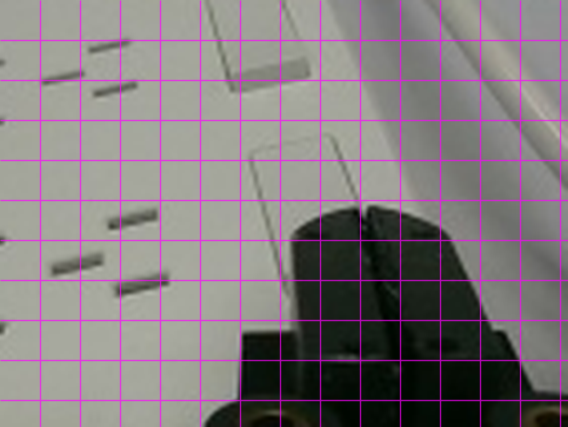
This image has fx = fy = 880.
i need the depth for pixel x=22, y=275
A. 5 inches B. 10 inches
A
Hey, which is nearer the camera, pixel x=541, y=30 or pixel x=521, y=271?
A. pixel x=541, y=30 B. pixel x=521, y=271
B
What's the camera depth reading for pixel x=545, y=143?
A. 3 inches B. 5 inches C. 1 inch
B
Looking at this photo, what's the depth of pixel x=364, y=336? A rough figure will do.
3 inches
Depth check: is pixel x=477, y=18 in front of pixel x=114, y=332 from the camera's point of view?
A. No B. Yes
A
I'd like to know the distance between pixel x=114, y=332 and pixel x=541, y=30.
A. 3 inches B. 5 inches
B
